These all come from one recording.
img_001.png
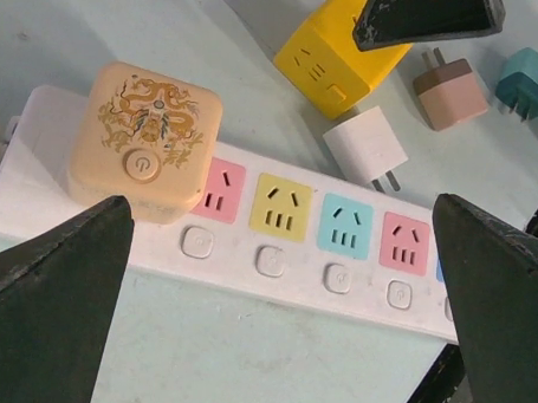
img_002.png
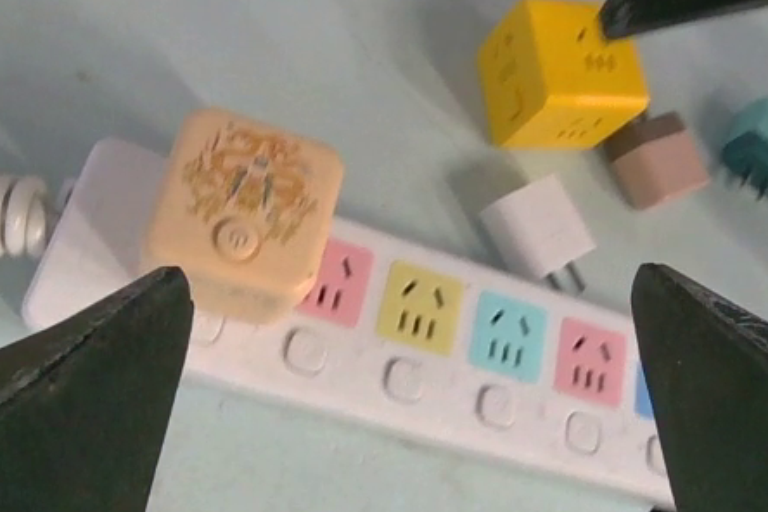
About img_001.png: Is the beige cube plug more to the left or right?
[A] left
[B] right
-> [A] left
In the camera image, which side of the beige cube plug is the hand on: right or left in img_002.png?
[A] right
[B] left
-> [A] right
